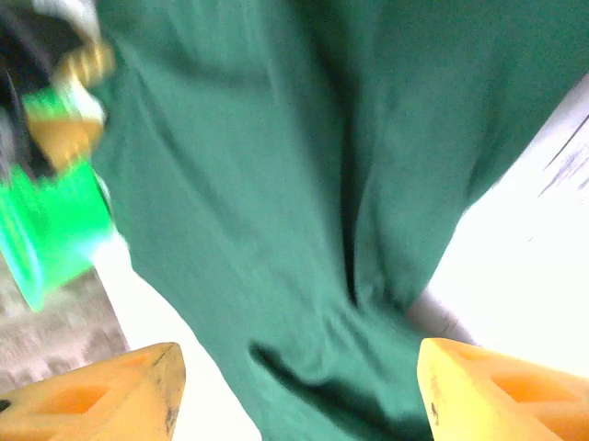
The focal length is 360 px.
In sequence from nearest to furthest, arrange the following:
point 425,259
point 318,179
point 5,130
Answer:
point 425,259, point 318,179, point 5,130

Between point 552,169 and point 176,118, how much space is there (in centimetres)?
25.5

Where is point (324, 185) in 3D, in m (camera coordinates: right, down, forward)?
(0.014, -0.019, 0.191)

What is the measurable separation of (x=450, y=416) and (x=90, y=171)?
0.489 m

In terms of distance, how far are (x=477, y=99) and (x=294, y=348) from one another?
20.1 cm

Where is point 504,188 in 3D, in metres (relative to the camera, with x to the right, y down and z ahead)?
(0.080, -0.012, 0.137)

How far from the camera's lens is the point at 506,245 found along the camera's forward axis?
0.142 m

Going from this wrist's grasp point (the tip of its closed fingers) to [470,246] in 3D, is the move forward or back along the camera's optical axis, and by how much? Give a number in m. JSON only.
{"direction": "forward", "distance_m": 0.059}

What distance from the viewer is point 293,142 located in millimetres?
193

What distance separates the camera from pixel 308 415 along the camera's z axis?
26.0cm

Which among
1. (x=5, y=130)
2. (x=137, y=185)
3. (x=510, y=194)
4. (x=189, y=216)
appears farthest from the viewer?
(x=137, y=185)

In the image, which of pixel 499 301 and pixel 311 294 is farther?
pixel 311 294

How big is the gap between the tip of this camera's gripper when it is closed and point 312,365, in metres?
0.172

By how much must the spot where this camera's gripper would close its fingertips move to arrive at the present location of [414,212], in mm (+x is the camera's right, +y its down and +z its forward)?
(53, -39, 72)

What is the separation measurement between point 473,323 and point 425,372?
8.6 centimetres

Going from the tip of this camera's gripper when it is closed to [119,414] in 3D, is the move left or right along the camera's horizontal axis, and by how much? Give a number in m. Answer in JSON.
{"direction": "left", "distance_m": 0.032}

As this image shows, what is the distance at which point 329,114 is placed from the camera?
178mm

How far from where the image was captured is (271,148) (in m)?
0.219

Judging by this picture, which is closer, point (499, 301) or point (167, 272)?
point (499, 301)

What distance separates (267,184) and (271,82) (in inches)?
2.55

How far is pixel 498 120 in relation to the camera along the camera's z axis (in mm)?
129

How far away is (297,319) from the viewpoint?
249 millimetres

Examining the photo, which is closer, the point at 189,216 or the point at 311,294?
the point at 311,294

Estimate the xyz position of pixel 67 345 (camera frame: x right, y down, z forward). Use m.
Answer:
(-0.387, 0.212, 0.599)

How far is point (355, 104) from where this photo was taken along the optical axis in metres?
0.168

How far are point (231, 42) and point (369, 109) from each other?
0.109 m

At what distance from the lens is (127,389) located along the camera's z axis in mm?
67
